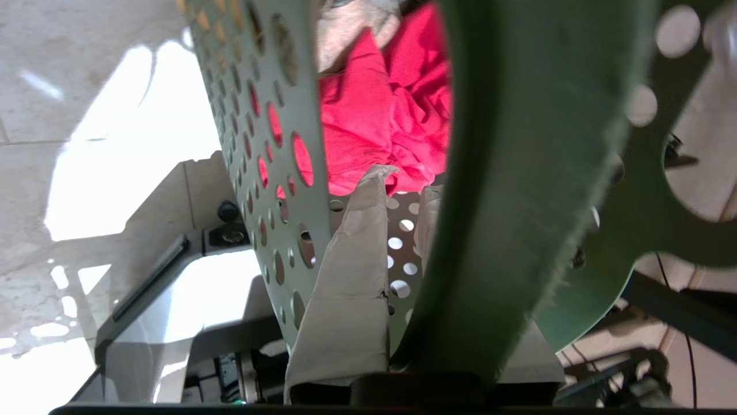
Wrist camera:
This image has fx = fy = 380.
What depth does the camera see the spot at [159, 90] at?
56.1 cm

For the log: distance between the spot at [159, 90] and the spot at [198, 114]?
6.2 cm

what is distance of the spot at [208, 171] to the camera
63.9 cm

What depth would a depth sensor at the camera report for the spot at [198, 114]?
59.7 cm

Judging from the image, how far is the spot at [141, 83] from the spot at [208, 171]?
16.1 cm

